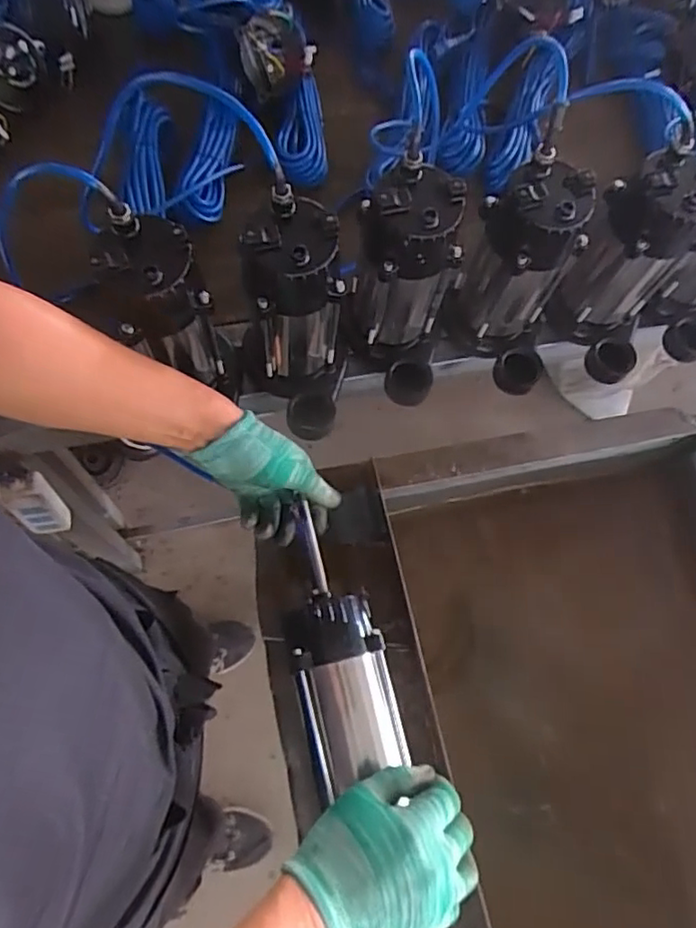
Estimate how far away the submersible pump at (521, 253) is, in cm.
70.5
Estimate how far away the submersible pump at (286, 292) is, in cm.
65.0
